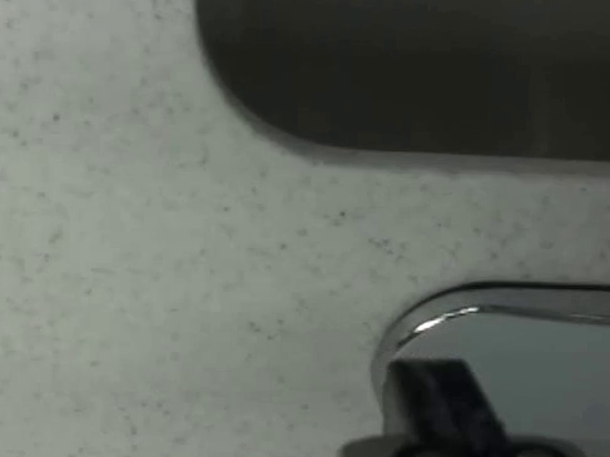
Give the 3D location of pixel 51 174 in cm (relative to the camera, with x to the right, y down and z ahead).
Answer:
(-6.2, -1.3, 22.3)

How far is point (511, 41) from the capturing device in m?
0.23

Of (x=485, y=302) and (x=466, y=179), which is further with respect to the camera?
(x=485, y=302)

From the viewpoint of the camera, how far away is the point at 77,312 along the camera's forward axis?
249mm

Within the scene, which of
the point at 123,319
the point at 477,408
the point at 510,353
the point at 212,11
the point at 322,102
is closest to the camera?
the point at 477,408

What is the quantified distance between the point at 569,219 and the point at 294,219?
0.251 feet

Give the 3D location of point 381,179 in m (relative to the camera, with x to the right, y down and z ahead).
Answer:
(0.019, -0.012, 0.240)

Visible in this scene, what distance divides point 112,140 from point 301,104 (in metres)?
0.05

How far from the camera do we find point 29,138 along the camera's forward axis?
216mm

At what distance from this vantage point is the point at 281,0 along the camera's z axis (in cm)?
21.6

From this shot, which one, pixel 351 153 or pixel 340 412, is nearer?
pixel 351 153

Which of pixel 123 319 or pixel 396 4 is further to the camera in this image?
pixel 123 319

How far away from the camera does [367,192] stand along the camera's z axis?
0.24 meters

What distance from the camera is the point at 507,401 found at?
0.29 meters

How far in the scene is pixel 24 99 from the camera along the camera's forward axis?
8.27 inches

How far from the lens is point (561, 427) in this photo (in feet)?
0.96

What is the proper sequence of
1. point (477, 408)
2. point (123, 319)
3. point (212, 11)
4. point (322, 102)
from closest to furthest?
1. point (477, 408)
2. point (212, 11)
3. point (322, 102)
4. point (123, 319)

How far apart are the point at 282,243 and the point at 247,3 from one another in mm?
64

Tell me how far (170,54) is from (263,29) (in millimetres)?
24

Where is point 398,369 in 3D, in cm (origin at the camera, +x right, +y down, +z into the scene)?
(1.7, 2.5, 16.3)

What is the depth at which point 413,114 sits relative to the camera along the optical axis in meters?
0.24

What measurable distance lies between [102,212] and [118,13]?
0.174 feet

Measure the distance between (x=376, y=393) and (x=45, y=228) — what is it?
11.4cm
